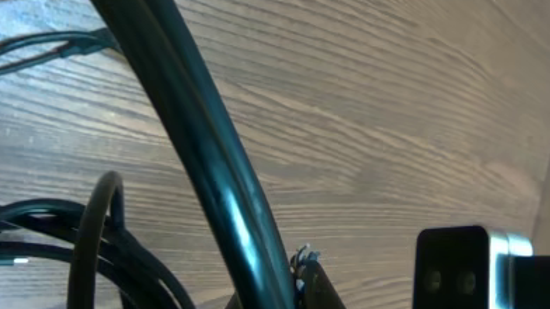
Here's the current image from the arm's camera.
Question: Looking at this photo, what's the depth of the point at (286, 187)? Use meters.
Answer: 0.405 m

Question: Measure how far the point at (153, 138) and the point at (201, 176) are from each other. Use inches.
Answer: 10.5 in

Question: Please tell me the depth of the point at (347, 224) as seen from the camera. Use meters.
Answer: 0.469 m

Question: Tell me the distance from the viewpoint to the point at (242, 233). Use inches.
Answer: 2.4 in

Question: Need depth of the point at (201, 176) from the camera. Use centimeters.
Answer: 6.1 cm

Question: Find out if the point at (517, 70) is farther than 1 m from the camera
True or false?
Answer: False

